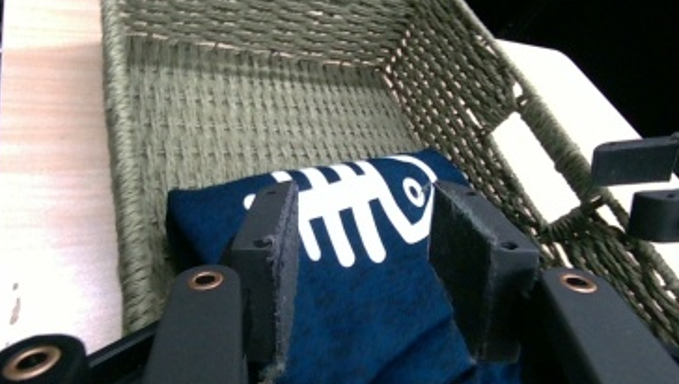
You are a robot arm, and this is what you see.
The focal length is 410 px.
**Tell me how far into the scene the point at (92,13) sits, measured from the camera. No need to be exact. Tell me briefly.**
318mm or so.

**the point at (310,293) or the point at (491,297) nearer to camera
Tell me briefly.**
Closer: the point at (491,297)

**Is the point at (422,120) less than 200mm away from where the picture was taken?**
No

